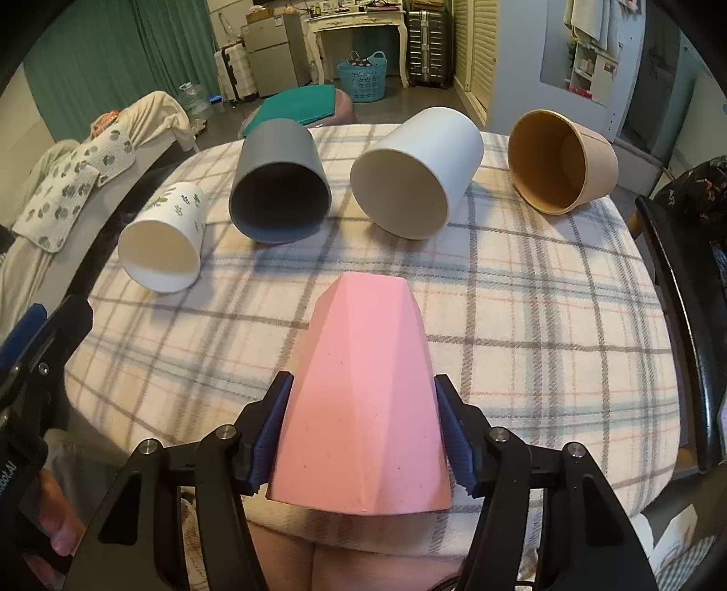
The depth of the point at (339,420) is 79 millimetres.
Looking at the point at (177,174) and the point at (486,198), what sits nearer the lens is the point at (486,198).
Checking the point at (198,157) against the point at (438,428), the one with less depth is the point at (438,428).
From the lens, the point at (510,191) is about 215 millimetres away.
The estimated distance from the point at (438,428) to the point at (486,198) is 199 millimetres.
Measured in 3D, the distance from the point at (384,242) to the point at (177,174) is 345 millimetres.
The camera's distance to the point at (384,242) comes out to 195 millimetres.
